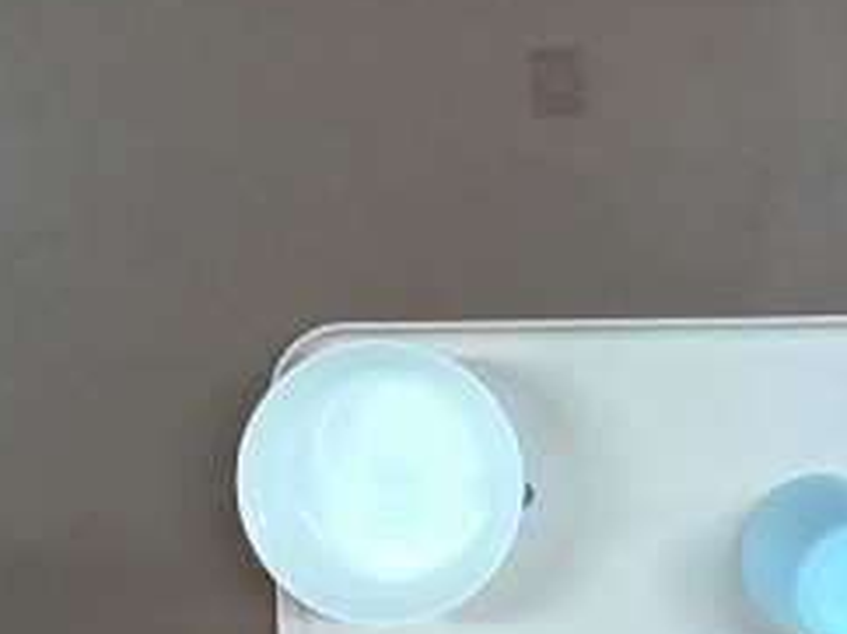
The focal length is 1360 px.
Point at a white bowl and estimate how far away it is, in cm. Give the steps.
Pixel: (383, 471)
Edge pixels: (239, 483), (523, 483)
Apparent span = 523 - 239 = 284 px
True span ≈ 12.0 cm
Depth = focal length * true span / apparent span = 1360 * 12.0 / 284 = 57.5 cm
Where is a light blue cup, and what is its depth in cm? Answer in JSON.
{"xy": [834, 569], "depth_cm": 52.0}
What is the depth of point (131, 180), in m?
0.604
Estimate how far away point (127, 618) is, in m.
0.624
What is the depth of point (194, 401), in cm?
61.4
